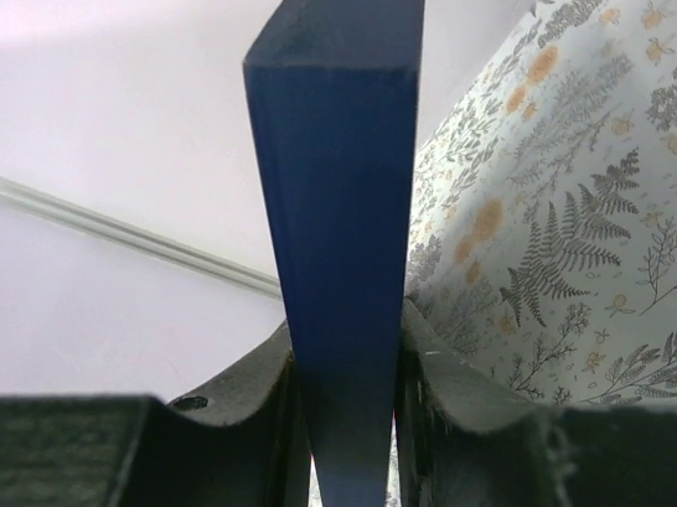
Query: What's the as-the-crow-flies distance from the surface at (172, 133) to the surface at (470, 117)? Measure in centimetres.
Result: Around 44.2 centimetres, point to point.
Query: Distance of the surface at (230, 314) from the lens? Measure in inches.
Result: Estimated at 36.1 inches.
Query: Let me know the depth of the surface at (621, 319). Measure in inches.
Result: The surface at (621, 319) sits about 11.8 inches away.
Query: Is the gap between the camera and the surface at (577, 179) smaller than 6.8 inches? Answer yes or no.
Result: no
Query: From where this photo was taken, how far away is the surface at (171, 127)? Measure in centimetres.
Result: 73.9 centimetres from the camera.
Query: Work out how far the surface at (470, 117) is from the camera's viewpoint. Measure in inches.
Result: Depth: 23.4 inches.
